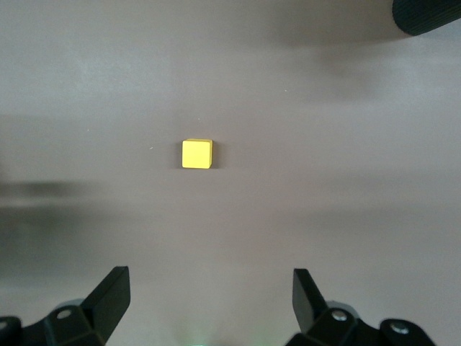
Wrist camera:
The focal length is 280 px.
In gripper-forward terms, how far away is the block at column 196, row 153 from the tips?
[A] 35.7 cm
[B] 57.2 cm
A
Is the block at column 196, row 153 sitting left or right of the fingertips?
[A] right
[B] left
B
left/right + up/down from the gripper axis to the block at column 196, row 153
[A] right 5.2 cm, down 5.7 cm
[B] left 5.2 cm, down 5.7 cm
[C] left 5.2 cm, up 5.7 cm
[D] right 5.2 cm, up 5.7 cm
C
